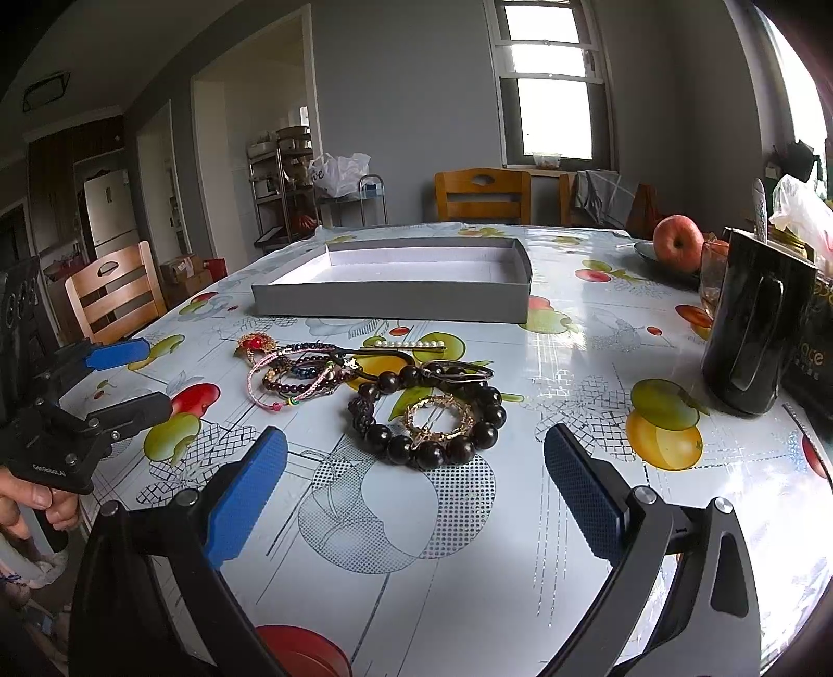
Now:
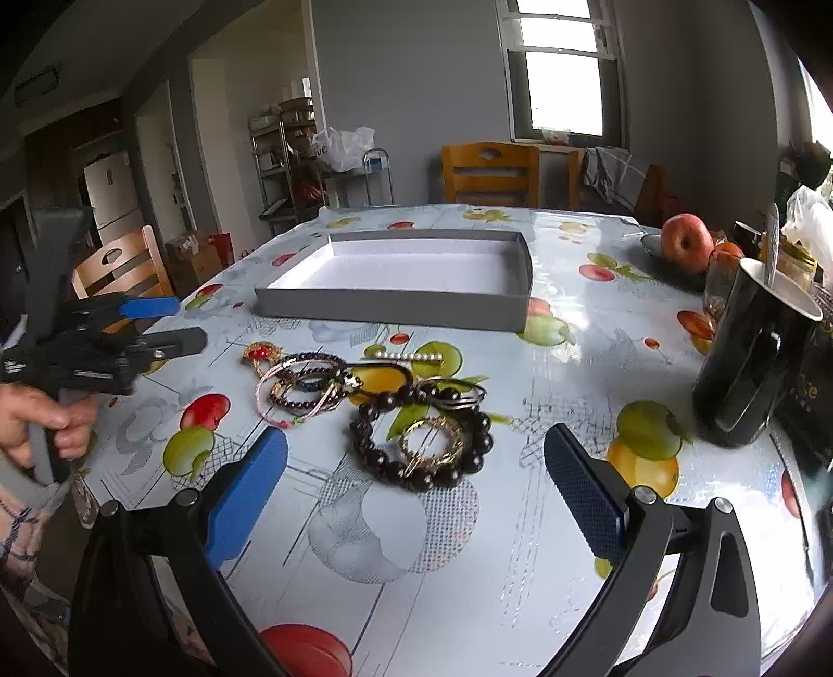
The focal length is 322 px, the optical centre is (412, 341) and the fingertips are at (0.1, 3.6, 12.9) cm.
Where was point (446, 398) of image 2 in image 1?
[453, 374]
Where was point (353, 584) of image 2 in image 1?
[352, 574]
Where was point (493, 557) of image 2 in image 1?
[514, 538]
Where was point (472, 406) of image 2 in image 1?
[480, 382]
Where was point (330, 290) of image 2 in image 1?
[329, 284]
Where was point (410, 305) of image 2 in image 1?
[410, 296]
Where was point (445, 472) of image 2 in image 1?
[456, 445]
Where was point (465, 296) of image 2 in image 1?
[467, 285]
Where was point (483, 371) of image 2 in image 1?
[487, 356]
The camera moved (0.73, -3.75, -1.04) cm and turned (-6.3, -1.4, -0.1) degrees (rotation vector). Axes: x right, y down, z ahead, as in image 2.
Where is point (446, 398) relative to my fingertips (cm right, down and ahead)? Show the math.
In image 1: (453, 374)
Lens distortion: small
With the camera's turn undone = (453, 374) rotated by (6.3, 1.4, 0.1) degrees = (461, 339)
Parallax in y = 339 - 398 = -59 px
Pixels from centre = 339 - 341 = -2 px
Depth = (focal length * move down - pixels from centre * move ahead) / parallax = (322 * (-3.75) - (-2) * (-1.04)) / (-59) = (-1207.5 - 2.08) / (-59) = -1209.58 / (-59) = 20.5 cm
Right of the camera = (x - centre x) * depth / focal length = (446 - 412) * 20.5 / 322 = 2.2 cm
Down from the camera = (y - centre y) * depth / focal length = (398 - 341) * 20.5 / 322 = 3.6 cm
From the fingertips = (right, down, depth) - fingertips = (2.2, 3.6, 20.5) - (0.1, 3.6, 12.9) = (2.1, 0.0, 7.6) cm
Is that point where the fingertips would close? no
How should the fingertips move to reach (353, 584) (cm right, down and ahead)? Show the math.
In image 1: (352, 574)
Lens distortion: too large to triangulate
Estimated depth: about 12.4 cm
Right of the camera: about -2.9 cm
Down from the camera: about 12.0 cm
From the fingertips = (right, down, depth) - fingertips = (-2.9, 12.0, 12.4) - (0.1, 3.6, 12.9) = (-3.0, 8.4, -0.5) cm
Is that point where the fingertips would close? no
